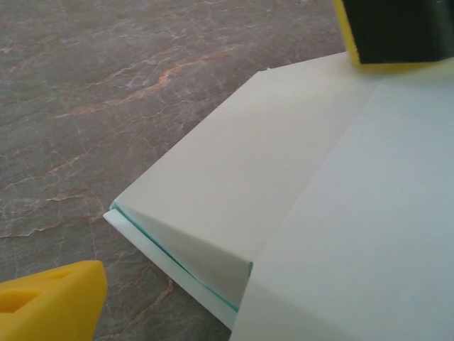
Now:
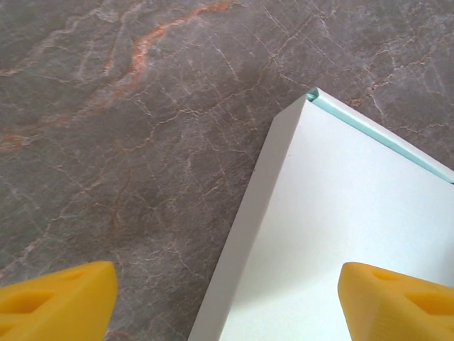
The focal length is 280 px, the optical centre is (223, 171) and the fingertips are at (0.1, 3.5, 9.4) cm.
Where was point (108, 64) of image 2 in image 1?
[145, 80]
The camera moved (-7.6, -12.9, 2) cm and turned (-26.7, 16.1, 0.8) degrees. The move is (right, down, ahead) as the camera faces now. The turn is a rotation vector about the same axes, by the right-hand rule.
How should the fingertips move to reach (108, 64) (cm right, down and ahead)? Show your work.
Match in image 1: (145, 80)
Lens distortion: small
Corrected for the turn = (145, 80) rotated by (26.7, -16.1, -0.8) degrees = (-6, -141)
Disparity in y = -141 - 64 = -205 px
Pixels from centre = -141 - 171 = -312 px
Depth = (focal length × move down - pixels from centre × move ahead) / disparity = (280 × (-12.9) - (-312) × 2) / (-205) = (-3612 - (-624)) / (-205) = -2988 / (-205) = 14.6 cm
Right of the camera = (x - centre x) × depth / focal length = (108 - 223) × 14.6 / 280 = -6.0 cm
Down from the camera = (y - centre y) × depth / focal length = (64 - 171) × 14.6 / 280 = -5.6 cm
Offset = (right, down, depth) - fingertips = (-6.0, -5.6, 14.6) - (0.1, 3.5, 9.4) = (-6.1, -9.1, 5.2) cm
Between the fingers? no
